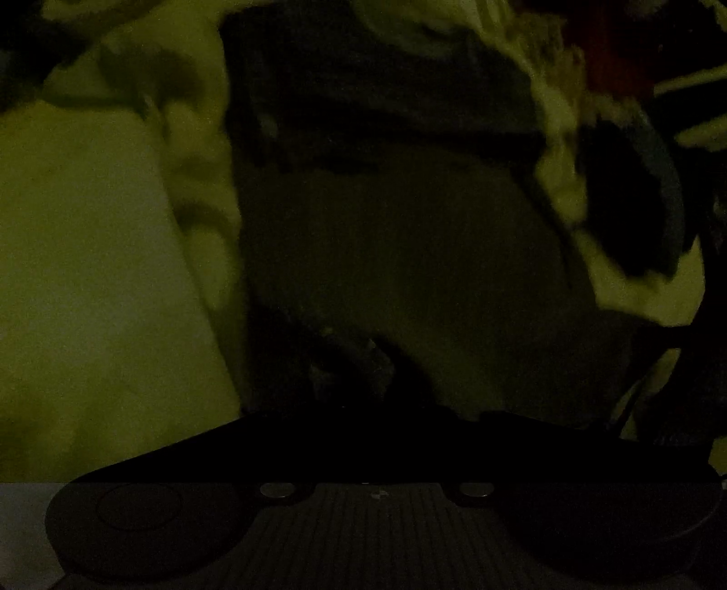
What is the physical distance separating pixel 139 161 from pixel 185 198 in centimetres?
3.9

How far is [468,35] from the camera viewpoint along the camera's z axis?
0.865 ft

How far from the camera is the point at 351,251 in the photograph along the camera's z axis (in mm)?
206

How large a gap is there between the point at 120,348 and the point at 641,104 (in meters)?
0.842

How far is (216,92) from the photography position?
0.161m

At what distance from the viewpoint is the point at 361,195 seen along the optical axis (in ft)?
0.707

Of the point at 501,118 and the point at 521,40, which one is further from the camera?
the point at 521,40

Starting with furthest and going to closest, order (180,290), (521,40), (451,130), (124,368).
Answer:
(521,40) → (451,130) → (180,290) → (124,368)

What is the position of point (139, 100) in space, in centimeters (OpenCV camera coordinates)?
(-14.4, -12.4, 13.3)

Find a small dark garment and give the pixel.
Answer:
(400, 254)

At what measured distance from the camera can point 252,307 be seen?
0.174 metres

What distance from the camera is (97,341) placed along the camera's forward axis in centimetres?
9.2

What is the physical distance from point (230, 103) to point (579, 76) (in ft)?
2.151

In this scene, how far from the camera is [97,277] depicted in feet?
0.319

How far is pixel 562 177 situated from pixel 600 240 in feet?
0.314

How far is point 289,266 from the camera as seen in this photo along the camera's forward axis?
186mm

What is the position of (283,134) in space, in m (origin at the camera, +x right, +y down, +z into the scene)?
(-0.065, -0.114, 0.194)

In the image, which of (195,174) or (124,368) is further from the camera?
(195,174)
